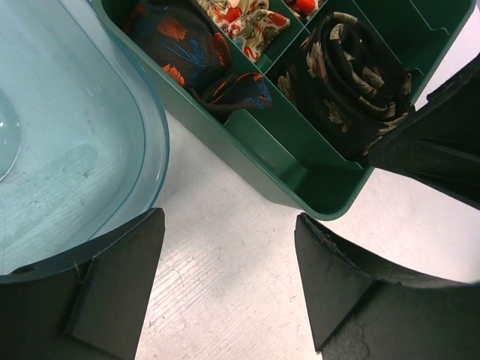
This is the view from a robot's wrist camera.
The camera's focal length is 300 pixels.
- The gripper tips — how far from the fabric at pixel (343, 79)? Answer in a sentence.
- The distance from the fingertips to the fabric at pixel (343, 79) is 126 mm.
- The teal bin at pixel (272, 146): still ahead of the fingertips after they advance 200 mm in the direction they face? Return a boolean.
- False
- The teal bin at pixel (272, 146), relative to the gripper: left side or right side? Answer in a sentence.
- For alignment with the teal bin at pixel (272, 146), the direction of travel is right.
